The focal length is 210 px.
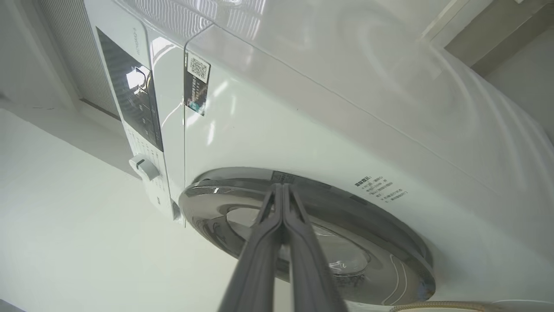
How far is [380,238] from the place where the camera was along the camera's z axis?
211 millimetres

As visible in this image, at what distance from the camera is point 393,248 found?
0.21 metres

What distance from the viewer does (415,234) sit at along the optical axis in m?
0.23

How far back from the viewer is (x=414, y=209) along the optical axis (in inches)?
7.94

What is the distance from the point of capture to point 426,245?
0.788 feet
